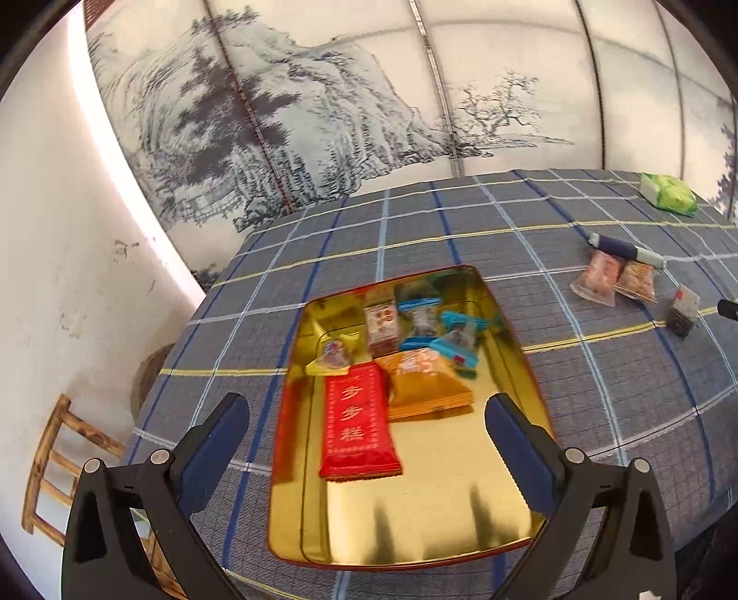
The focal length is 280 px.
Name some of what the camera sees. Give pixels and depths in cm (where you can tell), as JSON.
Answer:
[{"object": "long red bar", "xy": [358, 427], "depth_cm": 20.8}, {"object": "wooden chair", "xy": [38, 467]}, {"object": "small dark pack", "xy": [684, 308]}, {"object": "orange pouch", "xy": [427, 386], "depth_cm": 20.7}]

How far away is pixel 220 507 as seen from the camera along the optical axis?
188mm

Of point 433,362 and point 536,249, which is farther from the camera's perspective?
point 536,249

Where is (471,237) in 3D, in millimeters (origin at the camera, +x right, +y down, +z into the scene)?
(152, -112, 385)

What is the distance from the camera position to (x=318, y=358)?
25.9 centimetres

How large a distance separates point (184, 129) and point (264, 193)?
0.346m

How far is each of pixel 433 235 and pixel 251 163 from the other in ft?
1.943

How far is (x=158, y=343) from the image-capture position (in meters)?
0.827

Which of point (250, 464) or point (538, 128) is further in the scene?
point (538, 128)

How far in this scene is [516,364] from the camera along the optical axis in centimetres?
18.7

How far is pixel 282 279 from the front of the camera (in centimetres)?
44.8

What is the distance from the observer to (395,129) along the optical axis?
0.630 meters

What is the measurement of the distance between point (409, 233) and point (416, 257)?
73 mm

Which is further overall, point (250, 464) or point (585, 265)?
point (585, 265)

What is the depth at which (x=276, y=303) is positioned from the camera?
39.8 centimetres

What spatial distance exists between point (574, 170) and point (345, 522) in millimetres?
820

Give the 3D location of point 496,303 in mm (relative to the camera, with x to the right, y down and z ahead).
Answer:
(104, -9, 213)

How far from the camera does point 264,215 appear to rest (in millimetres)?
796
